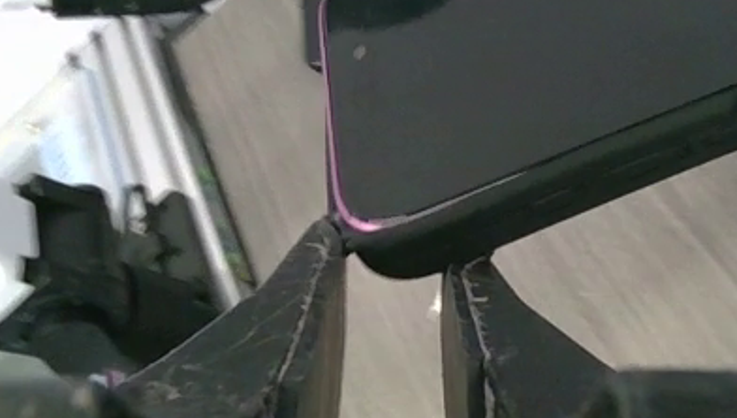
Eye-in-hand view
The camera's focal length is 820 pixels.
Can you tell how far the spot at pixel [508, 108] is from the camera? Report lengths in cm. approx. 12.6 centimeters
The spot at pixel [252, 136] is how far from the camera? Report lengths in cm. approx. 56.0 centimeters
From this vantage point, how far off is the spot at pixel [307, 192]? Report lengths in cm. approx. 51.5 centimeters
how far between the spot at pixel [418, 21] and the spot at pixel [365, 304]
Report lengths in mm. approx. 329 millimeters
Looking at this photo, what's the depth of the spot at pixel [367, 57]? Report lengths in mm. approx. 147 millimeters
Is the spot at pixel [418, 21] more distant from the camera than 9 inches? no
